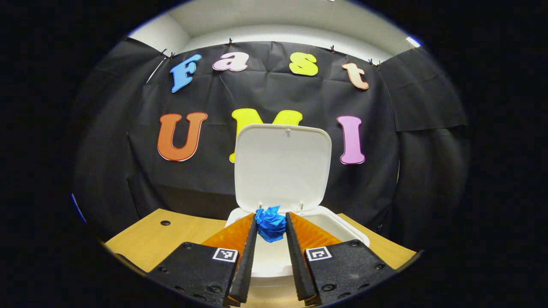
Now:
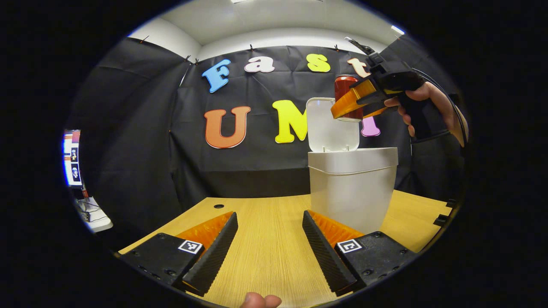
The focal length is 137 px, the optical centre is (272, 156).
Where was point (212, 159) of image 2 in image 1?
[162, 171]
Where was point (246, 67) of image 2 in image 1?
[215, 64]
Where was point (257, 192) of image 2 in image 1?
[205, 213]
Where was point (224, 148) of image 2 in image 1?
[174, 160]
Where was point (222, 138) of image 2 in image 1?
[173, 149]
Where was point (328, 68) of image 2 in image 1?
[314, 71]
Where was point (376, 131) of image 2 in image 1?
[360, 158]
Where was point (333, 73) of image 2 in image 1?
[320, 78]
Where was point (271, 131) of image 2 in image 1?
[226, 147]
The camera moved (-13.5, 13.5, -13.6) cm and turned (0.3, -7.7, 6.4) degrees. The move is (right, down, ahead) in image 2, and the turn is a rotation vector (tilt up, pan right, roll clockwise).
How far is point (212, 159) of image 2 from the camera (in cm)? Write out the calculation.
In image 1: (162, 171)
Lens distortion: too large to triangulate
Depth by eye ≈ 76.5 cm
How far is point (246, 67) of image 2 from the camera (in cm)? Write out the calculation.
In image 1: (215, 64)
Lens distortion: too large to triangulate
Depth by eye ≈ 77.2 cm
